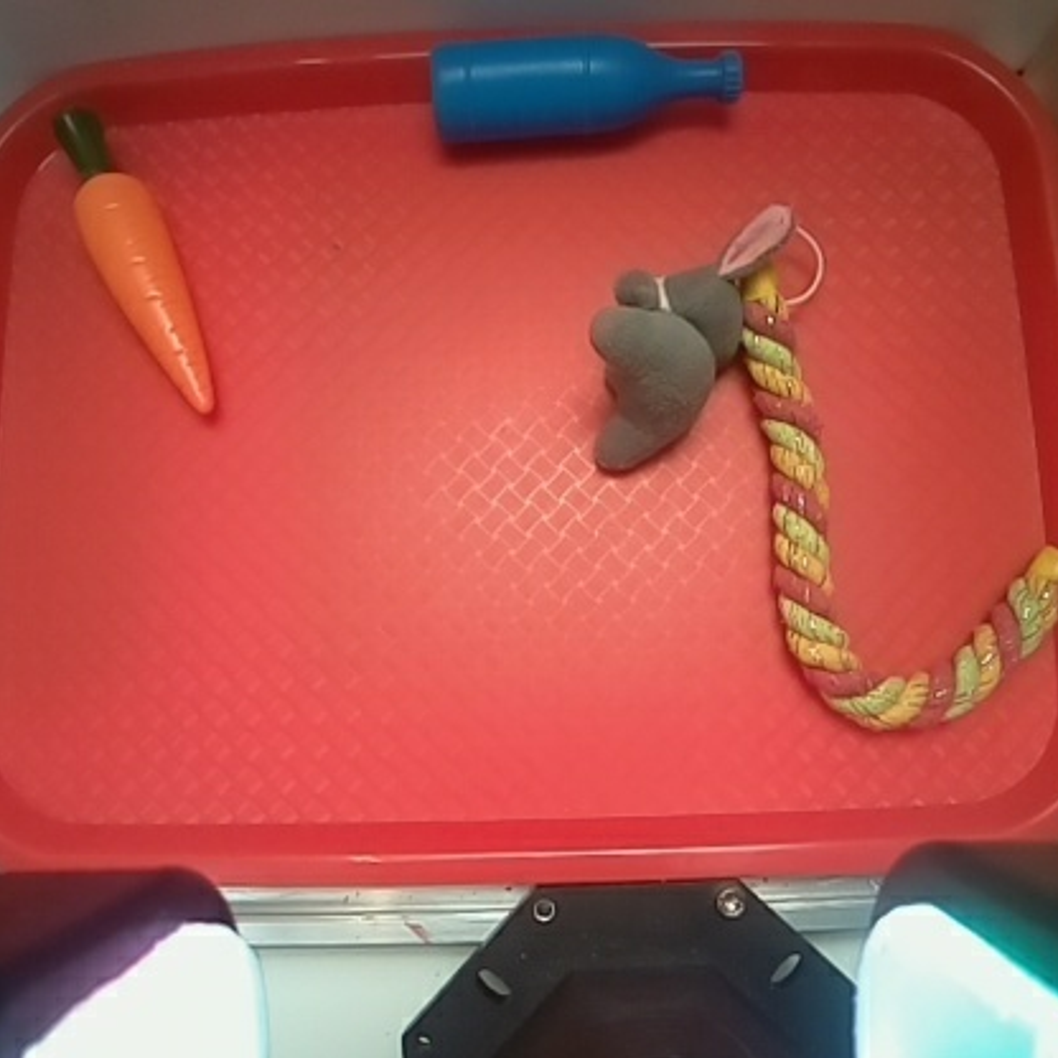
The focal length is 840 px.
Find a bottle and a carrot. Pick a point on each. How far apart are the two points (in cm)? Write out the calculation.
Bottle: at (570, 85), depth ≈ 28.4 cm
Carrot: at (141, 270), depth ≈ 28.6 cm
Offset across the image ≈ 16.3 cm
Depth offset = 28.6 - 28.4 = 0.2 cm
Distance = √(offset across the image² + depth offset²) = √(16.3² + 0.2²) = 16.3 cm
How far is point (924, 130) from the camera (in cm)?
30.0
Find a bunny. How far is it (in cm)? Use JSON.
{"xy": [659, 364], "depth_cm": 25.3}
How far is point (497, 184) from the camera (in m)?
0.30
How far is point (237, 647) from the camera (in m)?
0.29
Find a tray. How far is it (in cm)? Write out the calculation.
Position in the image: (390, 738)
Edges: (507, 153), (529, 880)
Size in pixels = √((529 - 507)² + (880 - 153)²) = 727 px
True size ≈ 25.8 cm
Depth = focal length × true size / size in pixels = 840 × 25.8 / 727 = 29.8 cm
